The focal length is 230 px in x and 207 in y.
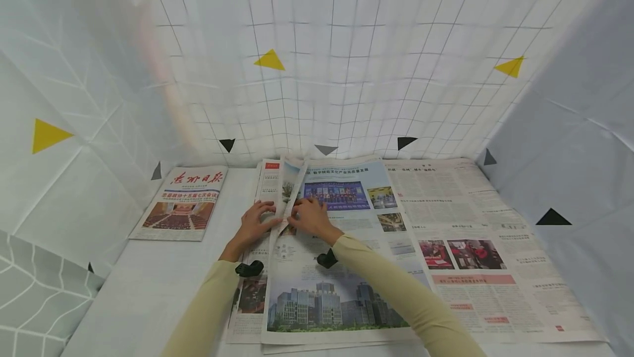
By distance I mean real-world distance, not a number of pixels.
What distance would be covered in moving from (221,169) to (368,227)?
499 mm

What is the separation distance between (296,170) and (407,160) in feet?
1.316

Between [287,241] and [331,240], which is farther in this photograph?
[287,241]

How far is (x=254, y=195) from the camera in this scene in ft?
2.262

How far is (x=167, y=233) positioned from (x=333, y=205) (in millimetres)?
435

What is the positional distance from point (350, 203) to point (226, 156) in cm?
44.9

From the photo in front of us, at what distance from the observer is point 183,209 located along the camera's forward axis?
25.43 inches

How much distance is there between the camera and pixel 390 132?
743mm

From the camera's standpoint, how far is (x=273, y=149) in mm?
792

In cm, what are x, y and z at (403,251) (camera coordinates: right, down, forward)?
(21.9, 18.6, 55.4)

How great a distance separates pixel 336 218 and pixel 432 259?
9.85 inches

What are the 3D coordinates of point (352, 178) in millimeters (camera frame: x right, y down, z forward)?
(132, -6, 740)

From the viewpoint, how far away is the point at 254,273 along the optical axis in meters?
0.491

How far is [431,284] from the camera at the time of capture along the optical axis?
49.1cm

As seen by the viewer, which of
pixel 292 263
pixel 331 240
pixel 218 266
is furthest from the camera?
pixel 292 263

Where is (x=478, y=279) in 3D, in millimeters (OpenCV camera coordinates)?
(375, 244, 522)

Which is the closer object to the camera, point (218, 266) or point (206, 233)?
point (218, 266)

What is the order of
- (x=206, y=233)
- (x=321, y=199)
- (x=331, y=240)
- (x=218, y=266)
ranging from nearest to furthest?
1. (x=218, y=266)
2. (x=331, y=240)
3. (x=206, y=233)
4. (x=321, y=199)

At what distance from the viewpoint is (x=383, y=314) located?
0.464m

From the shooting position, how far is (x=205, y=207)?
0.642 m

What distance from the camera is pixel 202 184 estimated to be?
70.7 centimetres

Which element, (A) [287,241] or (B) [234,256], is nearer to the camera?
(B) [234,256]

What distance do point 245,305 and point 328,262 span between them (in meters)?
0.193
